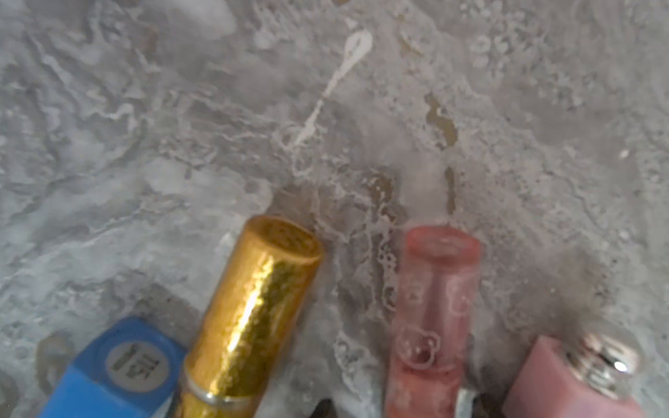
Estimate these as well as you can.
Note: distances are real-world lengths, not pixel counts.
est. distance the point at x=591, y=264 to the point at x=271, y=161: 8.0 centimeters.
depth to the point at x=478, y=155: 8.3 centimeters.
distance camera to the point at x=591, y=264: 8.5 centimeters.
